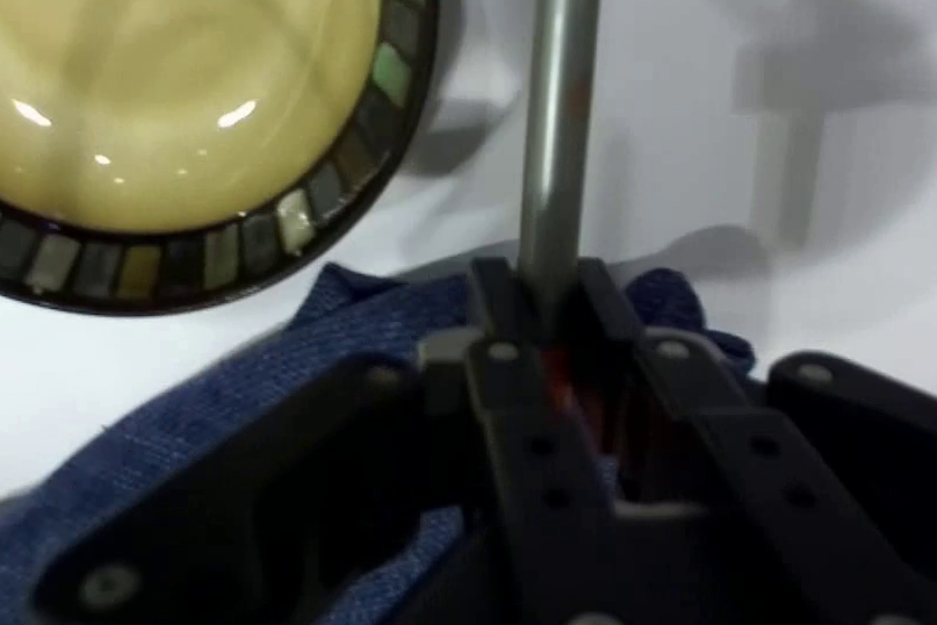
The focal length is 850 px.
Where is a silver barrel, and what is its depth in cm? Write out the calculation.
Pixel: (560, 91)
Endpoints: (528, 113), (590, 118)
Apparent size = √((590 - 528)² + (118 - 113)²) = 62 px
Actual size ≈ 1.1 cm
Depth = focal length · actual size / apparent size = 850 · 1.1 / 62 = 15.1 cm
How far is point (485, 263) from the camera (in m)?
0.164
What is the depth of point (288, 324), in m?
0.333
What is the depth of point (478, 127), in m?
0.295
